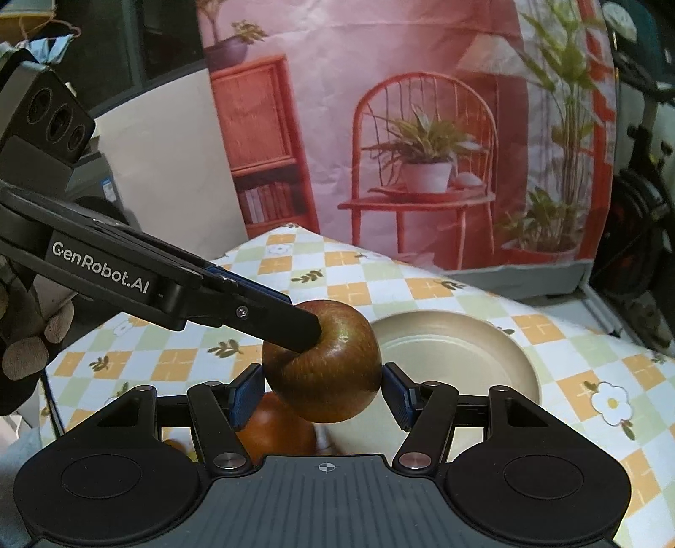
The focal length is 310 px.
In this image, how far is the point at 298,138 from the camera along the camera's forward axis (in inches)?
28.98

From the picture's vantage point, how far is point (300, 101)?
2.231 ft

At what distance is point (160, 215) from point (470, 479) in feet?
4.554

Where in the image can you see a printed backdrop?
(422, 148)

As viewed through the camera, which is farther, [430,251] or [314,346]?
[430,251]

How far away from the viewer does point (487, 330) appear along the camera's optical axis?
288 mm

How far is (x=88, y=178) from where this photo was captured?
923mm

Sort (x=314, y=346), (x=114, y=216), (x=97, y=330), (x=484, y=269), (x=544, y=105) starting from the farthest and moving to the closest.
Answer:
1. (x=114, y=216)
2. (x=484, y=269)
3. (x=544, y=105)
4. (x=97, y=330)
5. (x=314, y=346)

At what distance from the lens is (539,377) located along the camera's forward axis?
25.2 cm

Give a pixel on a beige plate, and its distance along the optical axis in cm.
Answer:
(460, 350), 29.4 cm

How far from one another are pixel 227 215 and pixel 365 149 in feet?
2.108

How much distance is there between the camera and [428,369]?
0.285 meters

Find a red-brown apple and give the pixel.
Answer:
[338,367]

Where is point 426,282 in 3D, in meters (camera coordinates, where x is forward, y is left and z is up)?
(0.424, -0.143, 0.017)

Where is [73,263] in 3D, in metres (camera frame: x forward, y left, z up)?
(0.069, 0.072, 0.009)

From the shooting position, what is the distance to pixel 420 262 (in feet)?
3.044

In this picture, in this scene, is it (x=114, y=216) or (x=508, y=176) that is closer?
(x=508, y=176)

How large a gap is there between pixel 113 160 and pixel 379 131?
1.086 metres

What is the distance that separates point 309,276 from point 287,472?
1.405 ft

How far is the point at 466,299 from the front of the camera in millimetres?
377
